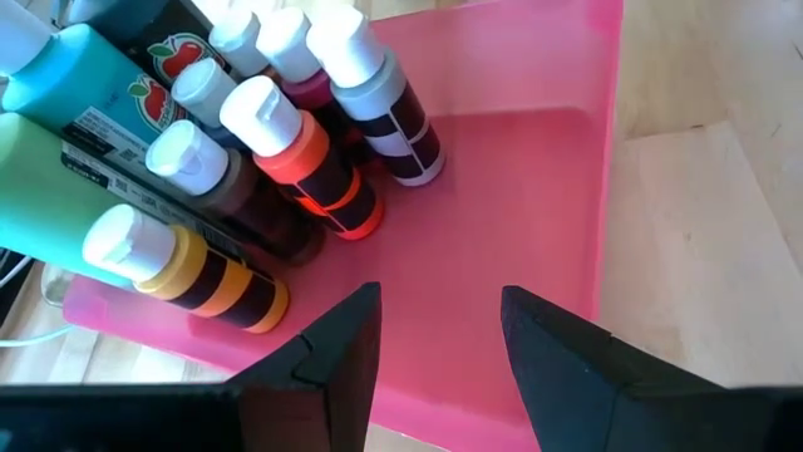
lateral move to align with the teal bottle seen at x=75, y=87:
Left 145 millimeters
TCP advance needed to reach the teal bottle seen at x=75, y=87:
77 millimeters
